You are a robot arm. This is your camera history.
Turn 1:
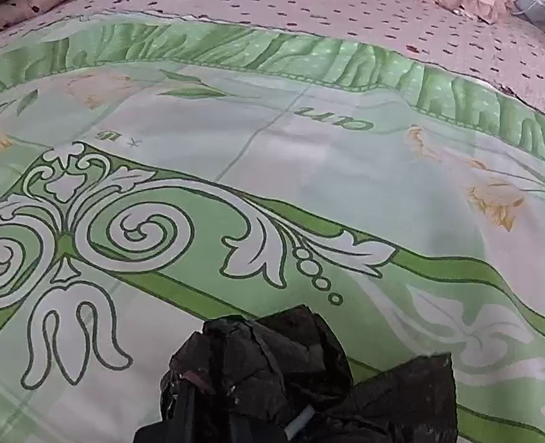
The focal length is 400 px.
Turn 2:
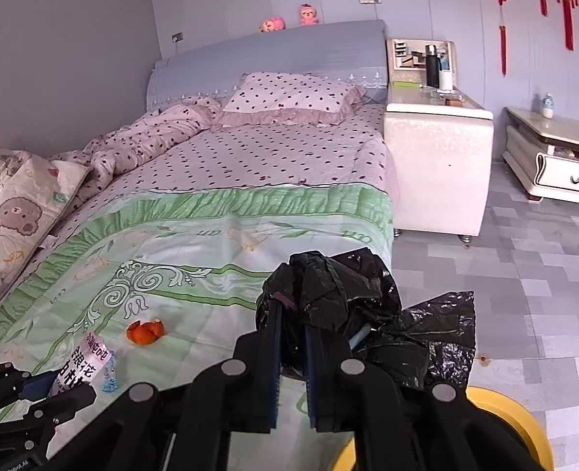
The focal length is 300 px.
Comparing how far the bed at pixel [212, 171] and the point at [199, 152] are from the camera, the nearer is the bed at pixel [212, 171].
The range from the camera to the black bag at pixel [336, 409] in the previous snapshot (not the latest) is 5.1 inches.
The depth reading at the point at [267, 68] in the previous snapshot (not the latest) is 16.7 inches.
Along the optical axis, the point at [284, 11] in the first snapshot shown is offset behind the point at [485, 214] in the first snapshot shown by 17.0 inches.
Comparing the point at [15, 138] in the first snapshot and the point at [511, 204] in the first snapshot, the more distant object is the point at [15, 138] in the first snapshot.
